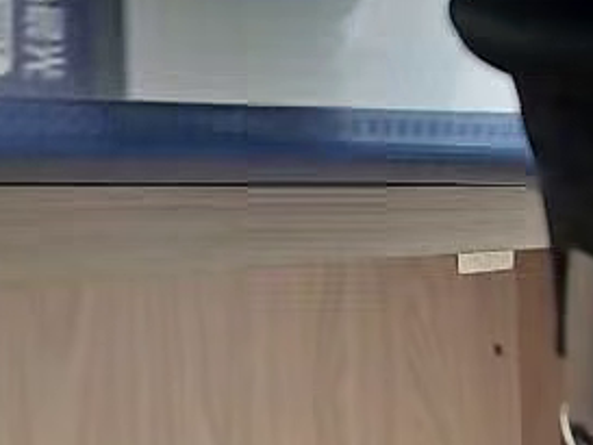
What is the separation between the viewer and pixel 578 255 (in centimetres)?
6.9

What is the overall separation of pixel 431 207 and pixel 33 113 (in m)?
0.069

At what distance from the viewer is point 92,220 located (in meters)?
0.103

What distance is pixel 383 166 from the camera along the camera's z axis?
0.368 feet

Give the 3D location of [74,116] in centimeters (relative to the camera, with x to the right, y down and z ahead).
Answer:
(-3.1, -1.5, 9.2)

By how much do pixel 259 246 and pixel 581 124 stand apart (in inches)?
2.64

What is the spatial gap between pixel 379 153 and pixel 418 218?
1.9cm

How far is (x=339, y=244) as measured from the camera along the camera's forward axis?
0.124 metres

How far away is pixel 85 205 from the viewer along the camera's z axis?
10.2 cm

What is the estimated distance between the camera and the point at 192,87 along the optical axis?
0.325 feet

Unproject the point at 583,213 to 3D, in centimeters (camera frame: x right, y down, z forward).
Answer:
(2.6, -0.1, 6.5)

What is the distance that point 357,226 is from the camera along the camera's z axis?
0.405 ft

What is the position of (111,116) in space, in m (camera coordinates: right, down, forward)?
(-0.026, -0.015, 0.094)

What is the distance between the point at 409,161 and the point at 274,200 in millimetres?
23

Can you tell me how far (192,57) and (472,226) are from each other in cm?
6.0

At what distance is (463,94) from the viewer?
11.4 cm

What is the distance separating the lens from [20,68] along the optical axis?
0.090m
